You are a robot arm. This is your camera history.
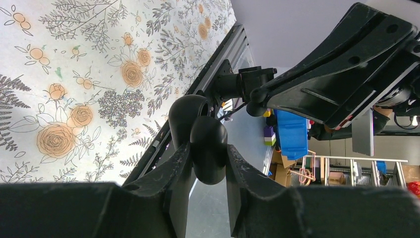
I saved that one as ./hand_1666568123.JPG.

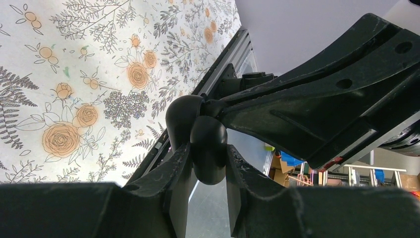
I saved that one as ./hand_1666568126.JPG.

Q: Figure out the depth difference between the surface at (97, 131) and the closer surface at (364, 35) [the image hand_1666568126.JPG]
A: 14.9 cm.
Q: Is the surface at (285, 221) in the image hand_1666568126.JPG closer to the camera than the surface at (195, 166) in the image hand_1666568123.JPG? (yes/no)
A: Yes.
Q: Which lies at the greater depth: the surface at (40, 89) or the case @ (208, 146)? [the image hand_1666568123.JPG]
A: The surface at (40, 89).
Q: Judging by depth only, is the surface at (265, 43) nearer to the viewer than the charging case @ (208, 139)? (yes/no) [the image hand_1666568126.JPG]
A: No.
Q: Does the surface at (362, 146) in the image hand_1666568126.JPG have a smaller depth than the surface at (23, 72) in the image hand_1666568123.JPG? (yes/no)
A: Yes.
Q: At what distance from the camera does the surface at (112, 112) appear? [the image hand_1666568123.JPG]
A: 31.0 cm.
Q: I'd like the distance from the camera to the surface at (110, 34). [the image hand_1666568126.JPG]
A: 30.1 cm.
